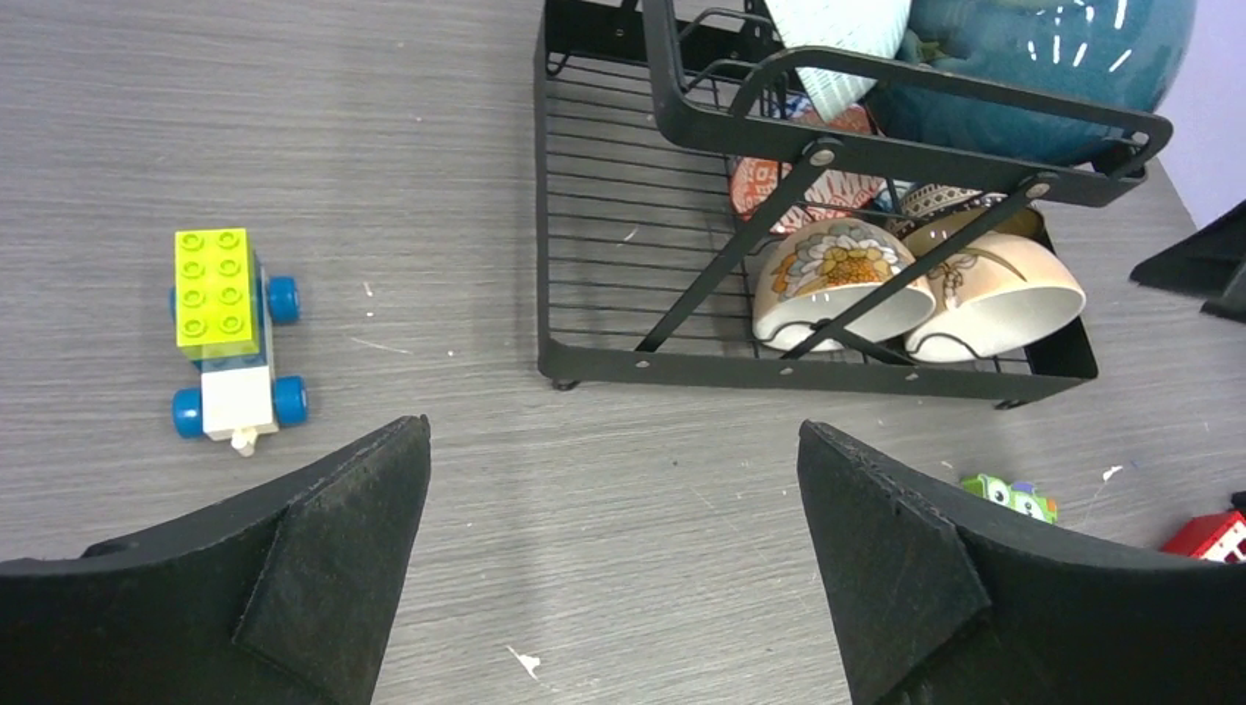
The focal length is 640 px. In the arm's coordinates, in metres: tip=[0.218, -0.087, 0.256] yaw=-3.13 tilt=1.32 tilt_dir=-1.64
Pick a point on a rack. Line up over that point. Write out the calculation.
Rack: pixel (660, 88)
Where the gripper would land: (496, 562)
Offset right in the image ≈ 0.016 m
Offset up in the image ≈ 0.120 m
Image right, in the arm's axes = (cos(yaw), sin(yaw)) = (cos(-3.13), sin(-3.13)) = (-1.000, -0.012)
Image up, in the arm's axes = (-sin(yaw), cos(yaw)) = (0.012, -1.000)
Move = offset right × image right + offset up × image up = 0.016 × (-1.000, -0.012) + 0.120 × (0.012, -1.000) = (-0.015, -0.120) m
Goal = tip + move = (0.218, -0.087) + (-0.015, -0.120) = (0.203, -0.207) m
Distance to move = √((-0.015)² + (-0.120)²) = 0.121 m
Already lined up (within 0.02 m)? 0.121 ≥ 0.02, so no
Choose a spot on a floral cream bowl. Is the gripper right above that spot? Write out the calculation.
Floral cream bowl: pixel (836, 260)
Where the gripper would land: (496, 562)
Offset right in the image ≈ 0.174 m
Offset up in the image ≈ 0.163 m
Image right, in the arm's axes = (cos(yaw), sin(yaw)) = (cos(-3.13), sin(-3.13)) = (-1.000, -0.012)
Image up, in the arm's axes = (-sin(yaw), cos(yaw)) = (0.012, -1.000)
Move = offset right × image right + offset up × image up = 0.174 × (-1.000, -0.012) + 0.163 × (0.012, -1.000) = (-0.172, -0.165) m
Goal = tip + move = (0.218, -0.087) + (-0.172, -0.165) = (0.046, -0.252) m
Distance to move = √((-0.172)² + (-0.165)²) = 0.238 m
Lined up (within 0.02 m)? 0.238 ≥ 0.02, so no
